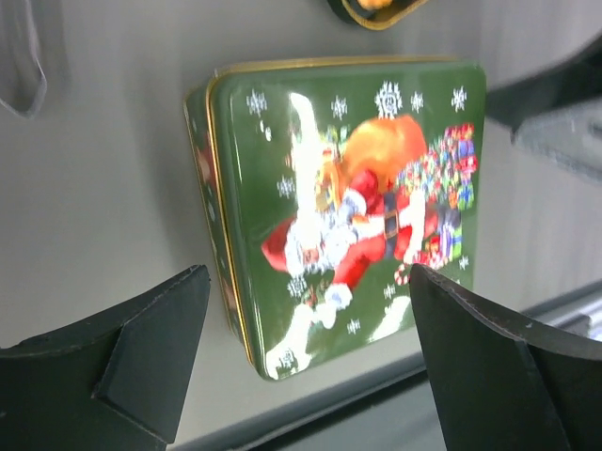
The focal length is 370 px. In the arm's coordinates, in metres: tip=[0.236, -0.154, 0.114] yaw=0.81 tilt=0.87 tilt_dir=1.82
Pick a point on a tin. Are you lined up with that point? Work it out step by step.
Tin: pixel (337, 163)
Where the gripper would land if lowered straight down: (264, 252)
Error right in the picture ≈ 0.039 m
Error up in the picture ≈ 0.043 m
Picture right, in the arm's axes = (cos(yaw), sin(yaw)) = (cos(0.81), sin(0.81)) = (0.689, 0.724)
Picture up, in the arm's axes = (-sin(yaw), cos(yaw)) = (-0.724, 0.689)
Move = error right · picture right + error up · picture up = 0.039 · (0.689, 0.724) + 0.043 · (-0.724, 0.689) = (-0.004, 0.058) m
Target = tip + move = (0.236, -0.154) + (-0.004, 0.058) = (0.232, -0.096) m
Length of the move = √((-0.004)² + 0.058²) = 0.058 m
Lined up (within 0.02 m)? 0.058 ≥ 0.02, so no
